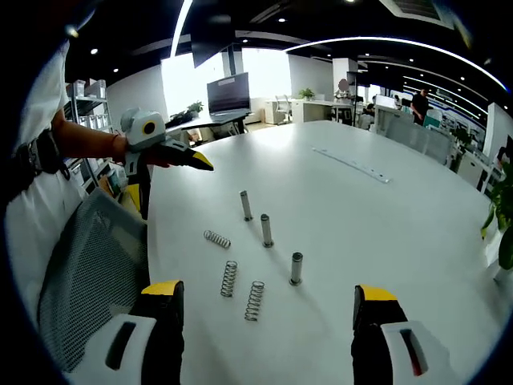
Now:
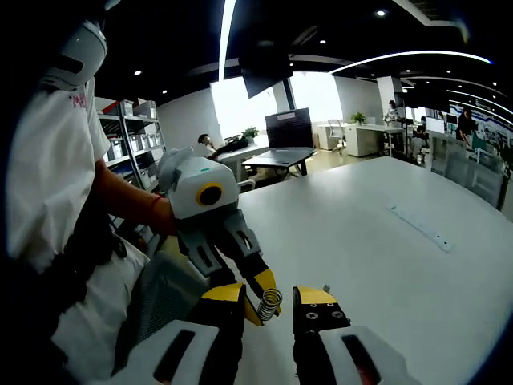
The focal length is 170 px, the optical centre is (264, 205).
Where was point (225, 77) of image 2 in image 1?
[177, 53]
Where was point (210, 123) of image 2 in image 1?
[157, 101]
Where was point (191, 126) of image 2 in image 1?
[138, 104]
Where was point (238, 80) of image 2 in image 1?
[188, 56]
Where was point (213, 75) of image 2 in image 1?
[165, 52]
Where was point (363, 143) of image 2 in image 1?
[309, 118]
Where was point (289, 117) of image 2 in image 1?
[229, 82]
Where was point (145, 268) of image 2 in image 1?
[83, 201]
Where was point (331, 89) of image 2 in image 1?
[283, 66]
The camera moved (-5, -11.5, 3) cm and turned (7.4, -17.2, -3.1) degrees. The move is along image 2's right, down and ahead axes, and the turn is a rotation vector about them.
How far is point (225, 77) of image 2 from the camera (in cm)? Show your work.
Same point in image 1: (177, 53)
Lens distortion: too large to triangulate
Estimated depth ≈ 330.4 cm
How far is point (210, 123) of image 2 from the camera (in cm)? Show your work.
Same point in image 1: (157, 101)
Lens distortion: too large to triangulate
Estimated depth ≈ 369.3 cm
